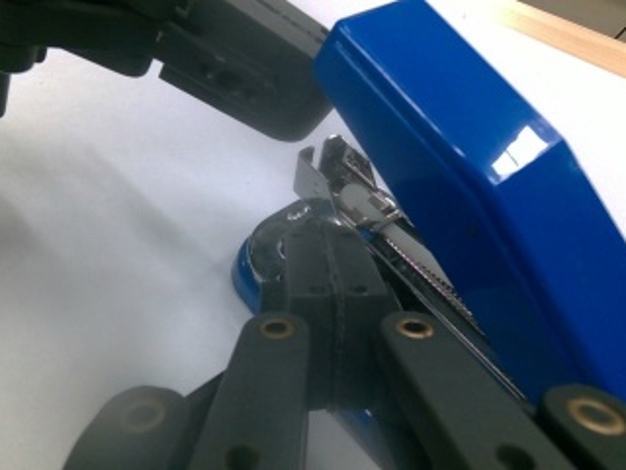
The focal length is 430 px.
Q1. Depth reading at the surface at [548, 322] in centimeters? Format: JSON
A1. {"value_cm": 7.3}

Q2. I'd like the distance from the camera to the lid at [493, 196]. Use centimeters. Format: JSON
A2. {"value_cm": 7.0}

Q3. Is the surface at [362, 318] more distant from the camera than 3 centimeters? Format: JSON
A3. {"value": true}

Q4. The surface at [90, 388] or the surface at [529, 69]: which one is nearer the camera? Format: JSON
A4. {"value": "surface at [90, 388]"}

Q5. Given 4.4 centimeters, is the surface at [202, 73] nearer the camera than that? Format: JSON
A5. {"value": false}

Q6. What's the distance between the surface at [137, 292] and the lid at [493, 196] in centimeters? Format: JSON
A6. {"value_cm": 10.1}

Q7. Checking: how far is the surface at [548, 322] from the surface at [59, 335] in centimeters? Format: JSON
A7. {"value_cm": 11.8}

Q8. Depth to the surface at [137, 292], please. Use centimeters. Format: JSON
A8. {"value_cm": 12.4}

